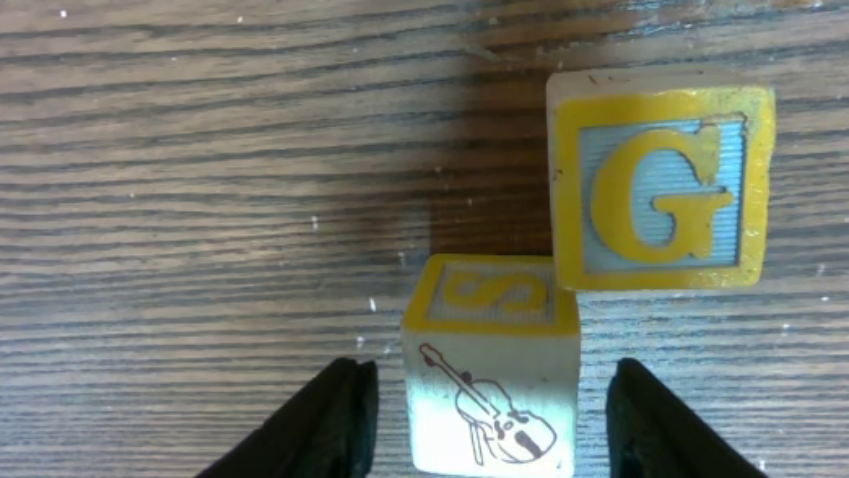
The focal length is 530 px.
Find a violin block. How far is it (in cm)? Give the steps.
Position in the image: (491, 321)
Edges: (406, 365), (578, 369)
Span in the image = sqrt((578 - 406)^2 + (369 - 365)^2) = 172 px
Real span: about 2.9 cm
Distance = focal length * real span / span in the image = 530 * 2.9 / 172 = 8.9 cm
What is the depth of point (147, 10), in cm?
10.5
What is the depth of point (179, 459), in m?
0.14
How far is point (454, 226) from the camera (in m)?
0.11
